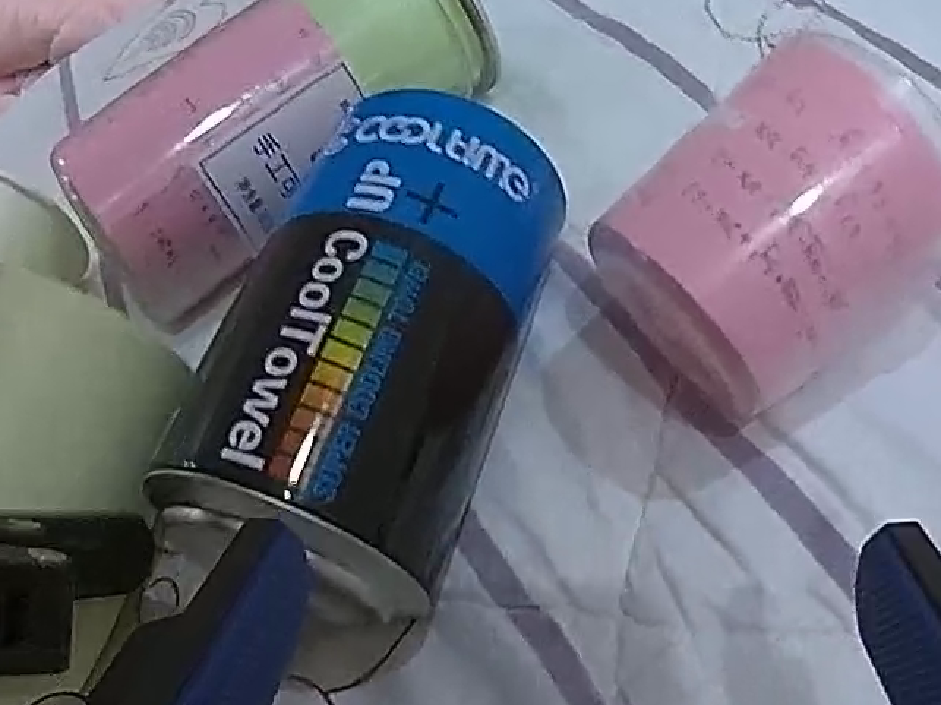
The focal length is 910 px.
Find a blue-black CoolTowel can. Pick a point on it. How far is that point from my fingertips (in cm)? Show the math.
Where the fingertips would meet: at (587, 553), depth ~ 12.9 cm
Blue-black CoolTowel can: at (346, 400), depth ~ 16.0 cm
Ahead = object depth - fingertip depth = 16.0 - 12.9 = 3.1 cm
Right of the fingertips ~ -4.4 cm
Down from the fingertips ~ -1.9 cm
Distance = sqrt(ahead**2 + right**2 + down**2) = sqrt(3.1**2 + (-4.4)**2 + (-1.9)**2) = 5.7 cm
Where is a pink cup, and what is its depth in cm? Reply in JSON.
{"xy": [826, 195], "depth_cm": 17.3}
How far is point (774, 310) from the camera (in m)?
0.172
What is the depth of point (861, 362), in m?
0.204
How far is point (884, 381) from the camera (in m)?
0.199
